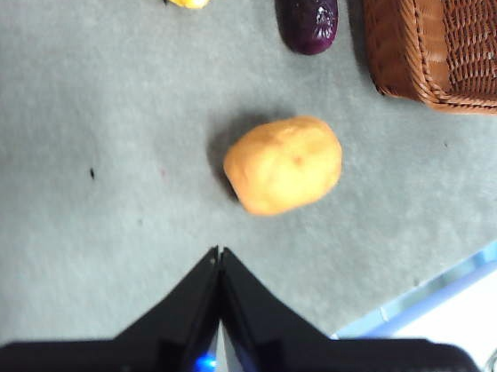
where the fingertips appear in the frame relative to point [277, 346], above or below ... above
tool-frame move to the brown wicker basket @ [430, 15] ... 9.0 inches right / 3.4 inches up / 14.0 inches forward
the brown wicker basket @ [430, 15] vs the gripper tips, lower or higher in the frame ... higher
